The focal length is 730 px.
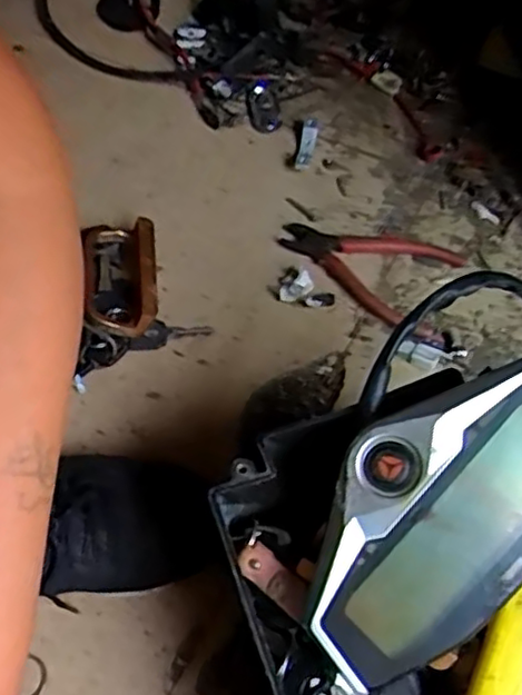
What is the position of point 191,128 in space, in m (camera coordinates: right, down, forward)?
(-0.064, -0.199, 0.683)

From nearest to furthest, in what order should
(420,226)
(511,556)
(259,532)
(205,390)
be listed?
1. (511,556)
2. (259,532)
3. (205,390)
4. (420,226)

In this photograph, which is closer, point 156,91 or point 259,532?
point 259,532

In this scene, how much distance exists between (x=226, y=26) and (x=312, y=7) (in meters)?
0.085

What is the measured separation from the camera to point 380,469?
37.3 cm

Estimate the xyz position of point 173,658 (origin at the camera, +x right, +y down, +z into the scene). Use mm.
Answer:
(-57, 205, 461)

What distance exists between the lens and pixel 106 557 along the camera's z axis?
44.5 centimetres

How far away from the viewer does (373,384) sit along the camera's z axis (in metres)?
0.401

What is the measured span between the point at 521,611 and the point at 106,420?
309 mm

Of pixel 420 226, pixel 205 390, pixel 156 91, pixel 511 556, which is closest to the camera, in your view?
pixel 511 556

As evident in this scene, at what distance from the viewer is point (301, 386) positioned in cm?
56.2

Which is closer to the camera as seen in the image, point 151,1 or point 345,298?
point 345,298

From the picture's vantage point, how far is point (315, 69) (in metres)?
0.709

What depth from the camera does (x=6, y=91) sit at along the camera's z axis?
9.34 inches

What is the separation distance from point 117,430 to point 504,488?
28.3 centimetres

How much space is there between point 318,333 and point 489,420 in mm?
226

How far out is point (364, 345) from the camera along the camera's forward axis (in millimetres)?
581

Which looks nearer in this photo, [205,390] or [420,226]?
[205,390]

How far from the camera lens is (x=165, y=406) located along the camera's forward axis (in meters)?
0.550

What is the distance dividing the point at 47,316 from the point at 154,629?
0.959 ft

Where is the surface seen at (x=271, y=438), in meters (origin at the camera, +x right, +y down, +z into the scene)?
(0.005, 0.050, 0.397)

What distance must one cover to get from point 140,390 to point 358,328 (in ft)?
0.586

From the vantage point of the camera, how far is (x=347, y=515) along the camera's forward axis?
37.2cm
